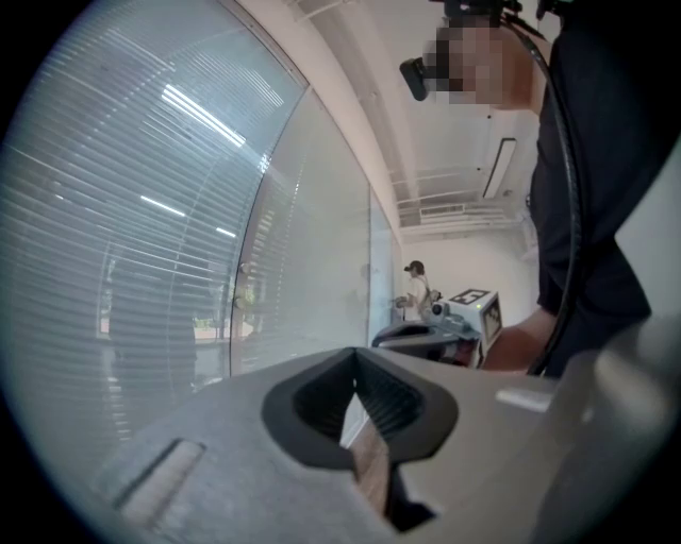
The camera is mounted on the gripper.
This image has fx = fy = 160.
the person at column 415, row 284 z-depth: 176 cm
the surface at column 396, row 248 camera distance: 258 cm
depth to the surface at column 361, row 227: 123 cm
